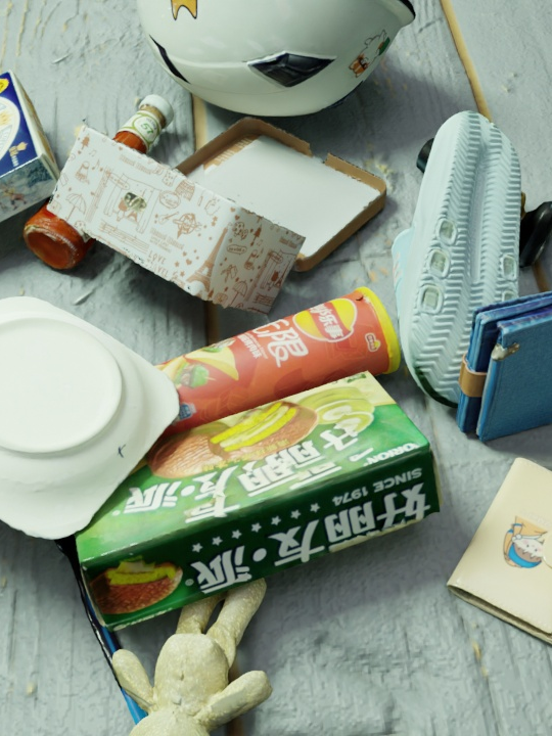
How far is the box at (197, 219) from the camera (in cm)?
81.6
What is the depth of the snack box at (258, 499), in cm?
64.6
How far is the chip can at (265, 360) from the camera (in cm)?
72.1
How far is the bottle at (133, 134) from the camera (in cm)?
87.4
